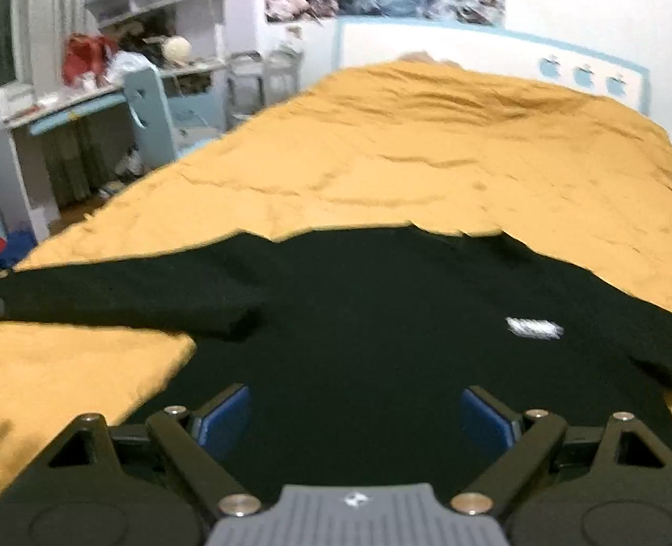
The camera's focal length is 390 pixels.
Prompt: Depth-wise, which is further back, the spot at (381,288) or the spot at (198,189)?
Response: spot at (198,189)

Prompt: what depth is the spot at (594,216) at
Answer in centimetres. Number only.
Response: 71.9

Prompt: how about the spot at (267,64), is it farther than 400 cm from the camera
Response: no

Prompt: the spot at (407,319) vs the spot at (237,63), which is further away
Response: spot at (237,63)

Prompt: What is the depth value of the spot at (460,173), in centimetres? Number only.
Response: 90.3

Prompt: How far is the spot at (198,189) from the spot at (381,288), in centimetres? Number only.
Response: 49.6

